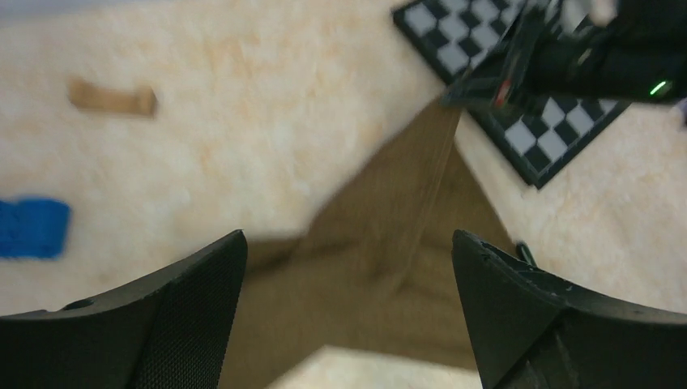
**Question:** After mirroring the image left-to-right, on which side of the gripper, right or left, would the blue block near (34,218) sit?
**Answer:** right

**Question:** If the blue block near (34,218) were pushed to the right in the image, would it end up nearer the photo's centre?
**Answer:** yes

